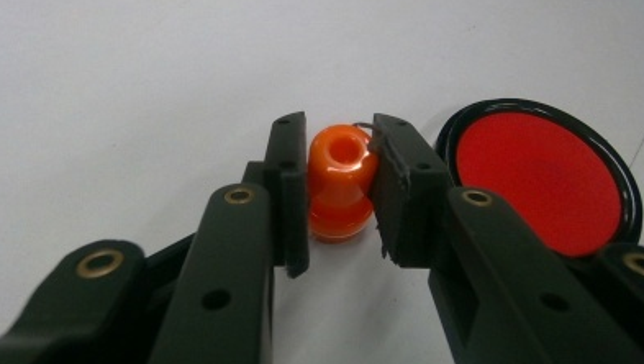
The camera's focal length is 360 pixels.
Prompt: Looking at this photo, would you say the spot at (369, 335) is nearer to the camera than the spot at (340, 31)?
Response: yes

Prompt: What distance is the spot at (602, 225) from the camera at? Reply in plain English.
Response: The spot at (602, 225) lies at roughly 0.113 m from the camera.

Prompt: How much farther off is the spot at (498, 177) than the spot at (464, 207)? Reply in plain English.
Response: Taking the spot at (464, 207) as the reference, the spot at (498, 177) is farther away by 0.043 m.

